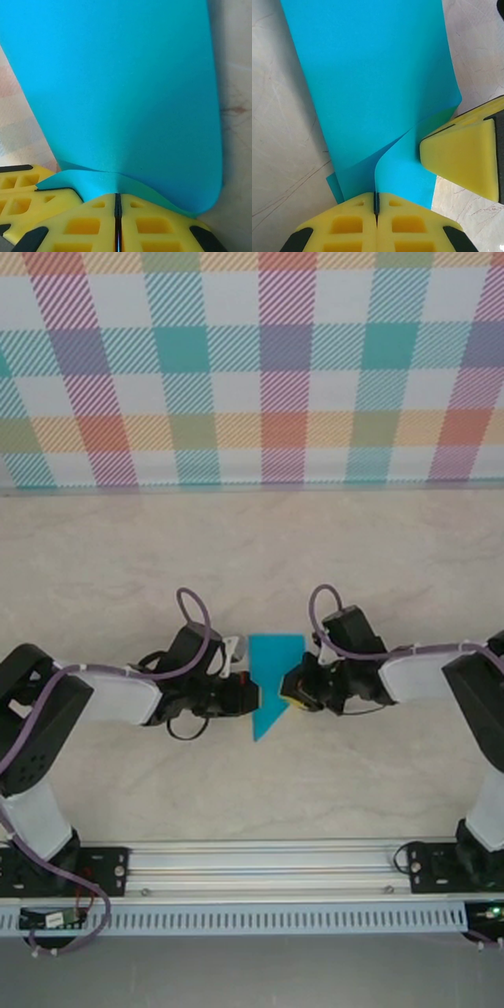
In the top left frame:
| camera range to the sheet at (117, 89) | 6.8 cm |
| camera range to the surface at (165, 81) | 5.5 cm |
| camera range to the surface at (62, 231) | 6.0 cm |
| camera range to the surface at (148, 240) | 5.7 cm |
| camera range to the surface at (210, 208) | 6.2 cm |
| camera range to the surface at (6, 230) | 9.3 cm |
